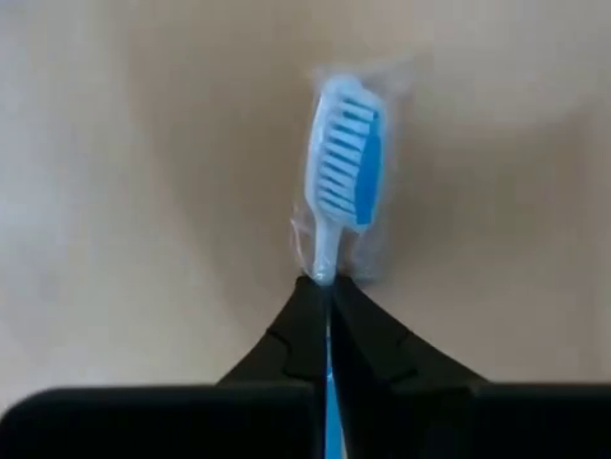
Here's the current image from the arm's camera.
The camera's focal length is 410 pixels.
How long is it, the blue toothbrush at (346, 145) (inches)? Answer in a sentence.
Physically, the blue toothbrush at (346, 145) is about 1.8 inches in length.

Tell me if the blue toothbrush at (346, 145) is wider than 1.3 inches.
Nope

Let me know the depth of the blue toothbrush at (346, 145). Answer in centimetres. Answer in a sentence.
From where the picture was taken, the blue toothbrush at (346, 145) is about 8.7 centimetres away.

